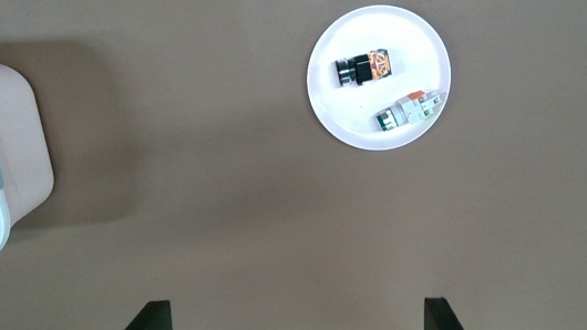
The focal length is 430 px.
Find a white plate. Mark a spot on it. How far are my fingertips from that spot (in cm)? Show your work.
Where the fingertips would meet: pixel (297, 307), depth ≈ 16.4 cm
White plate: pixel (347, 110), depth ≈ 57.1 cm
Forward = object depth - fingertip depth = 57.1 - 16.4 = 40.7 cm
Right of the fingertips ≈ 3.9 cm
Down from the fingertips ≈ -11.4 cm
Total distance = sqrt(forward^2 + right^2 + down^2) = sqrt(40.7^2 + 3.9^2 + (-11.4)^2) = 42.4 cm
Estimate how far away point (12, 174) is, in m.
0.484
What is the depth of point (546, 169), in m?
0.597
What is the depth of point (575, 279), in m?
0.641
